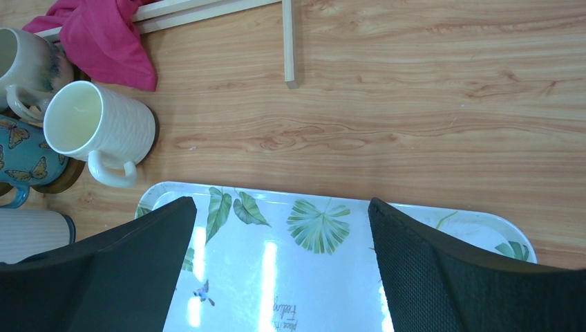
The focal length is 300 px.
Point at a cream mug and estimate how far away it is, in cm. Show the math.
Pixel: (84, 114)
Endpoints: (84, 160), (115, 92)
Apparent size = sqrt((115 - 84)^2 + (160 - 92)^2) = 75 px
True size: about 9.0 cm
Distance from the camera = focal length * true size / apparent size = 300 * 9.0 / 75 = 36.0 cm
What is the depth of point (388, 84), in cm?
35.4
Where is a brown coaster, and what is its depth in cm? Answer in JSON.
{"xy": [65, 180], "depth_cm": 44.0}
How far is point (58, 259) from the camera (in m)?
0.072
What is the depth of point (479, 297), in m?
0.060
